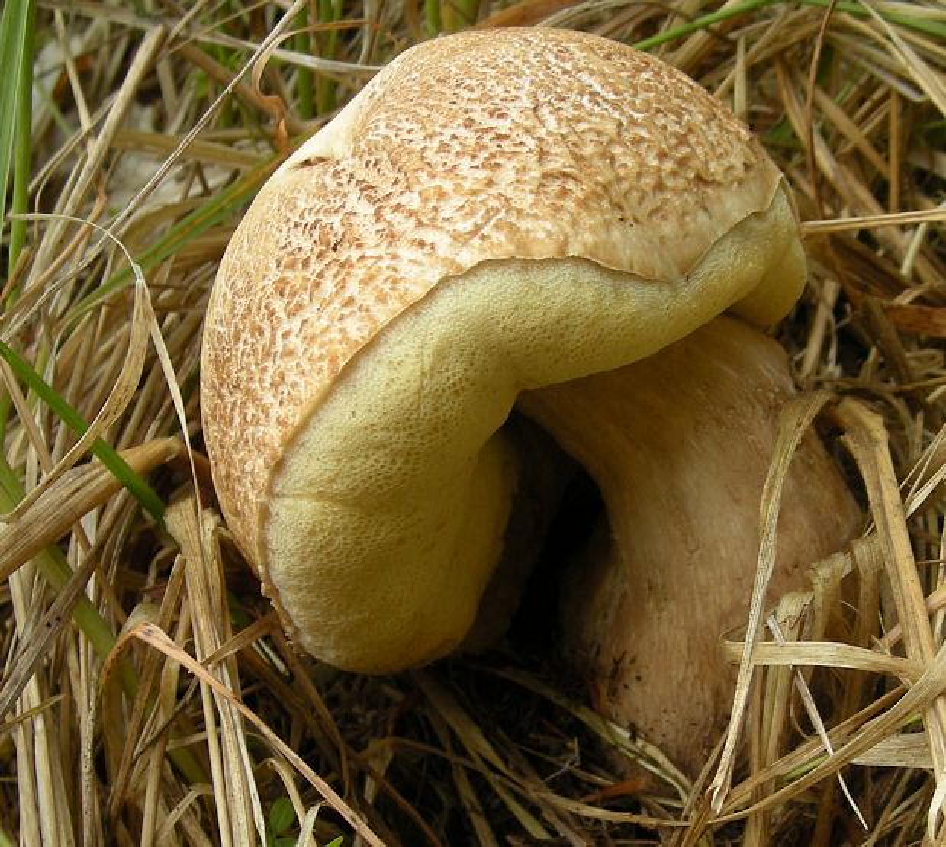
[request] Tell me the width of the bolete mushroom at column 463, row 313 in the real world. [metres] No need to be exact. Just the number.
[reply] 0.09
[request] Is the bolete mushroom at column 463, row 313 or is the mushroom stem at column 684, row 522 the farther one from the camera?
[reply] mushroom stem
